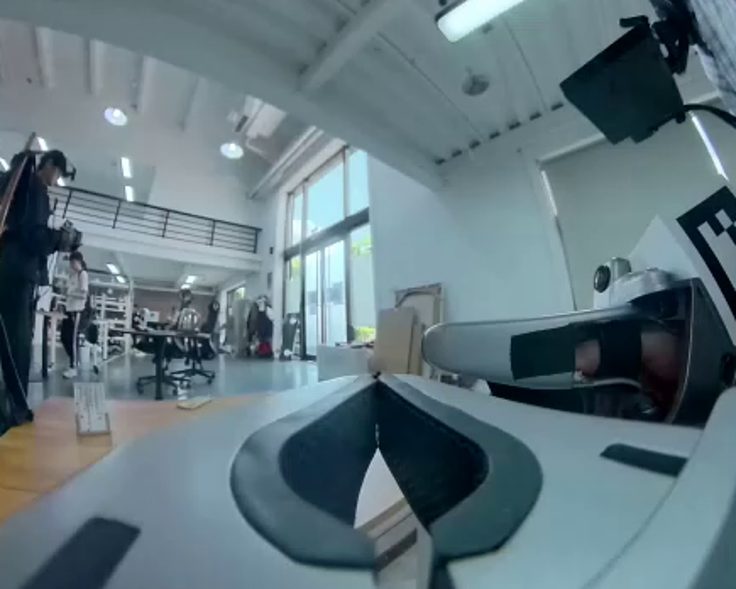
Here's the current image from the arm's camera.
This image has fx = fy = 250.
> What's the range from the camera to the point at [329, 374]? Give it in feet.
11.4
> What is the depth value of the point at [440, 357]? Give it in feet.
0.4
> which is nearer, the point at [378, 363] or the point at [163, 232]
point at [378, 363]
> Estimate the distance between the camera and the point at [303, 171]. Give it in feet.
17.9
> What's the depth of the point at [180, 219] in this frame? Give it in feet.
16.5
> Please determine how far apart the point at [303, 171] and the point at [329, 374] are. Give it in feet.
14.9
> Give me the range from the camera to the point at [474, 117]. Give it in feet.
6.8
